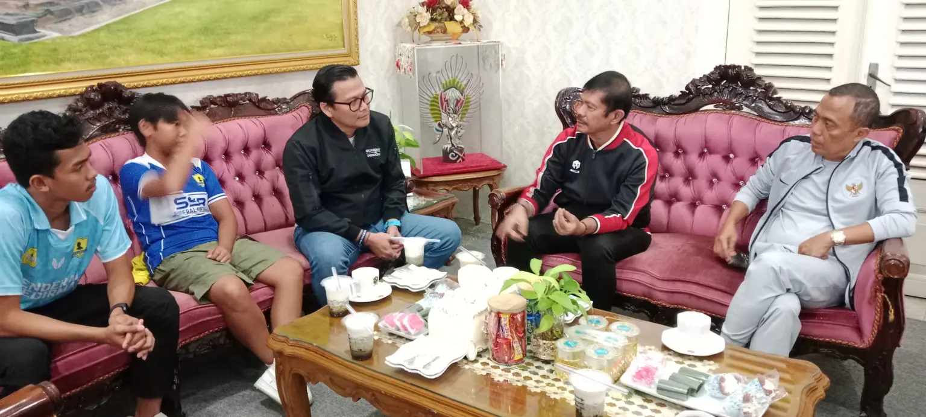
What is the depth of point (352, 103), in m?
2.349
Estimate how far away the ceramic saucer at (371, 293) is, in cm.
191.2
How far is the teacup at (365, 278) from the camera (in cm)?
191.3
